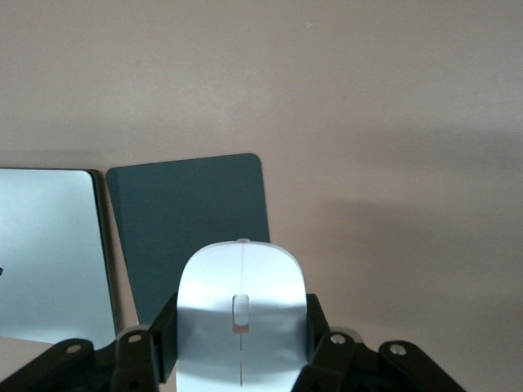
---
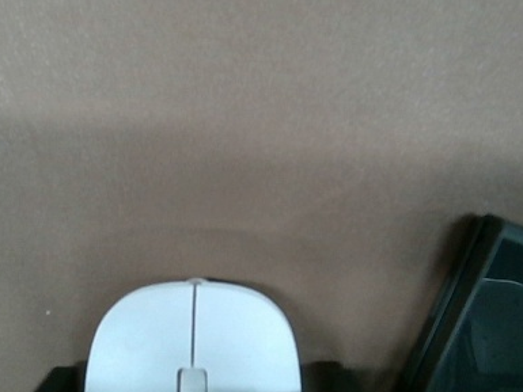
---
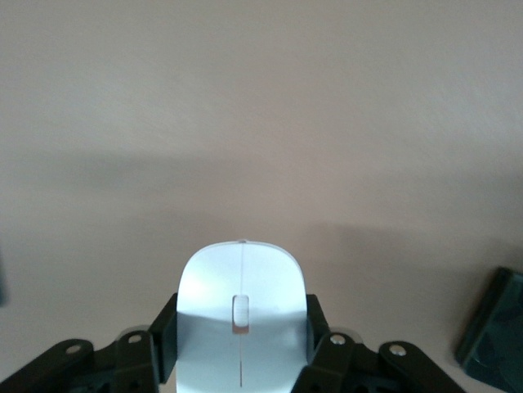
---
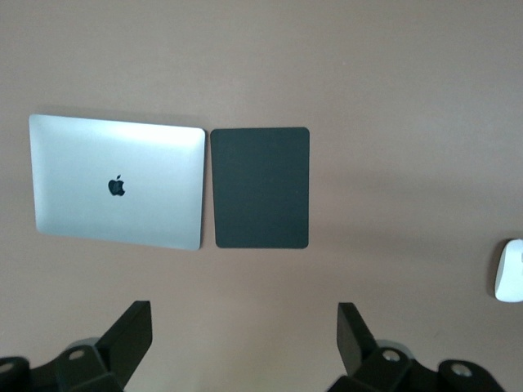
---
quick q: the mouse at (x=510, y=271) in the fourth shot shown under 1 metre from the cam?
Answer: yes
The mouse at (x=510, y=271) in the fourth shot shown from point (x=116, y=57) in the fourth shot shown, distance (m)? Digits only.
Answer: 0.738
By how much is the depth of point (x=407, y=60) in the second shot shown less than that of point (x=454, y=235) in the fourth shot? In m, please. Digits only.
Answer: 0.399
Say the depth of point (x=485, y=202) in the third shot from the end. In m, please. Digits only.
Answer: 0.145
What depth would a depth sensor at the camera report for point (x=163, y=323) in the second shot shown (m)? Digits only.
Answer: 0.130
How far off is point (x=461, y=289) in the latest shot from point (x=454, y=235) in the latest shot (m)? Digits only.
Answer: 0.104
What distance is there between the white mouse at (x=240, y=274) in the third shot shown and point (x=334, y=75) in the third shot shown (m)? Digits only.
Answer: 0.163
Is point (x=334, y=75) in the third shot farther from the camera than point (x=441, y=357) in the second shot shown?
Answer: yes
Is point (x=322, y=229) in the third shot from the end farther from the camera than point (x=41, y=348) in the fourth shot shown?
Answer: no
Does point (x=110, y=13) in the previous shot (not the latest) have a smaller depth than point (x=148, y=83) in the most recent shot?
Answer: yes
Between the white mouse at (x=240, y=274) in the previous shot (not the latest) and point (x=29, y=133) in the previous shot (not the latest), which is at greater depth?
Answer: point (x=29, y=133) in the previous shot (not the latest)
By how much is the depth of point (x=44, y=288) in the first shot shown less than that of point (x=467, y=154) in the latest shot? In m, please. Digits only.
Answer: 0.153
